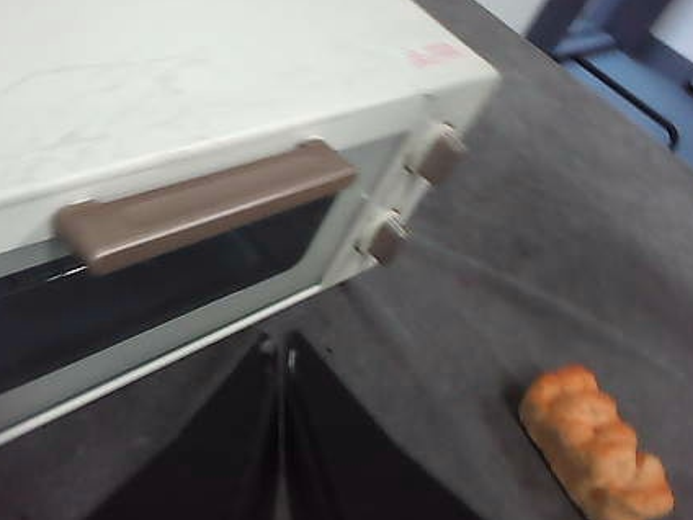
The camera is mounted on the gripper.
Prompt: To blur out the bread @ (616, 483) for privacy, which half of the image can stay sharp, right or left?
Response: left

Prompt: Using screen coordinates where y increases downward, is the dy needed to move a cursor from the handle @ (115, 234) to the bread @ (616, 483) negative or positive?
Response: positive

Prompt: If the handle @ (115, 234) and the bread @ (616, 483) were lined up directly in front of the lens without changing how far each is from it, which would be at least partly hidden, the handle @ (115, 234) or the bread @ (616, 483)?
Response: the bread

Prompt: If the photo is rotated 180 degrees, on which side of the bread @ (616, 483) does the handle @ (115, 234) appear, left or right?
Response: right

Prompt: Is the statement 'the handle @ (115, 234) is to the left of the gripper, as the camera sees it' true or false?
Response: true

